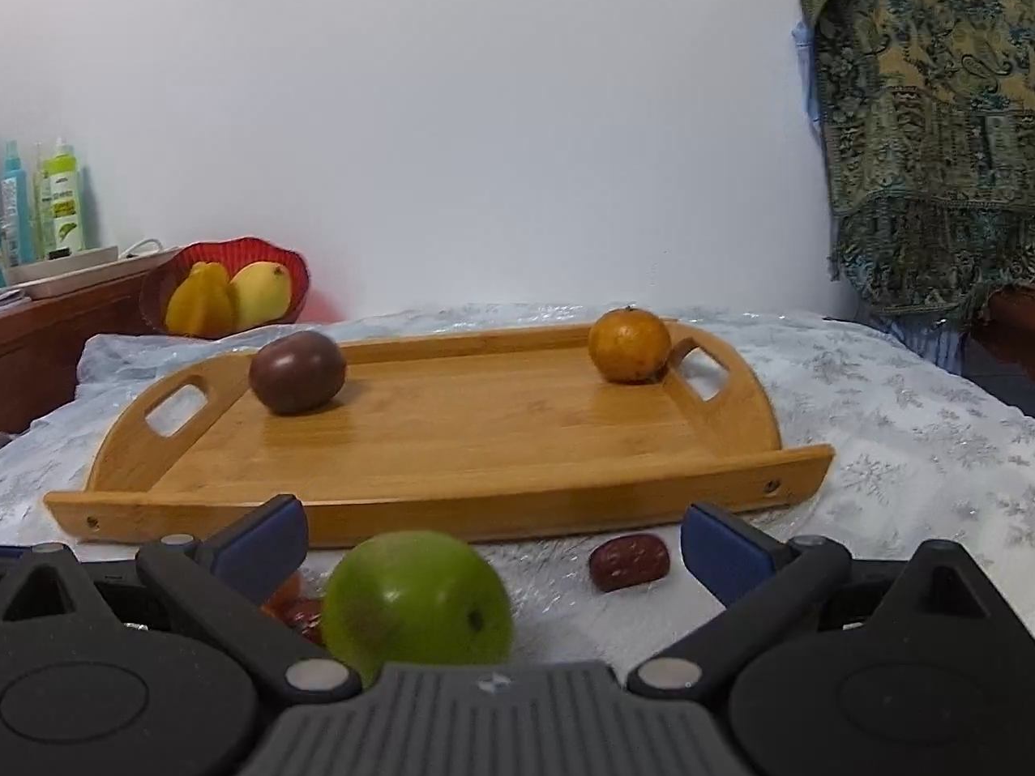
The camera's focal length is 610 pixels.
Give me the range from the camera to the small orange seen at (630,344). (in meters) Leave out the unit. 0.376
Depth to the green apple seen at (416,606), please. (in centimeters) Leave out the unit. 15.5
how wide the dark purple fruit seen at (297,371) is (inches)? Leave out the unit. 2.5
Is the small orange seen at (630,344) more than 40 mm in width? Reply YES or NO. YES.
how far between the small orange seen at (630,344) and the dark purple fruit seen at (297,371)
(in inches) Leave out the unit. 8.3
